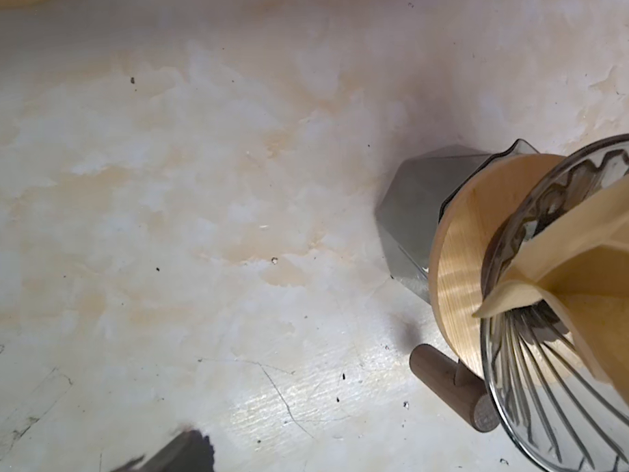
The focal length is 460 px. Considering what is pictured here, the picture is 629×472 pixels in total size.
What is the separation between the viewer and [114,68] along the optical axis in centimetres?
26.5

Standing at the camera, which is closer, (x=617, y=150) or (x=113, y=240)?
(x=617, y=150)

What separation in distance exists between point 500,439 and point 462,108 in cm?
22.1

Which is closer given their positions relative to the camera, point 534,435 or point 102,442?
point 534,435

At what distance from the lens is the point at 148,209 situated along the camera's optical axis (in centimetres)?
27.7

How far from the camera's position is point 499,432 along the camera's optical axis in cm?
31.6

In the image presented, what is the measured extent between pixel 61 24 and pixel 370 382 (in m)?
0.251

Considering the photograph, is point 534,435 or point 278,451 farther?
point 278,451

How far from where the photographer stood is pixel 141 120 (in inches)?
10.61

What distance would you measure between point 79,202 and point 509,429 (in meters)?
0.236

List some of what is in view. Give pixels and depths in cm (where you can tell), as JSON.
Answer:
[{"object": "wooden collar", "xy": [452, 265], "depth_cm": 18.3}, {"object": "glass dripper", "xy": [541, 399]}]

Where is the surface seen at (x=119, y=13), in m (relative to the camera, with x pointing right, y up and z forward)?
(-0.096, 0.109, 0.261)

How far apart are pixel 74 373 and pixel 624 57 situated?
15.46 inches

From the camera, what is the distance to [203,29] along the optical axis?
0.868ft

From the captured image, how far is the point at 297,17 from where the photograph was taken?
0.874 ft

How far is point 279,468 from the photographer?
304mm

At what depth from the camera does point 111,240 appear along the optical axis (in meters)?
0.278

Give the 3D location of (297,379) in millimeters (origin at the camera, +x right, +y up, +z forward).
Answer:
(-6, -81, 297)
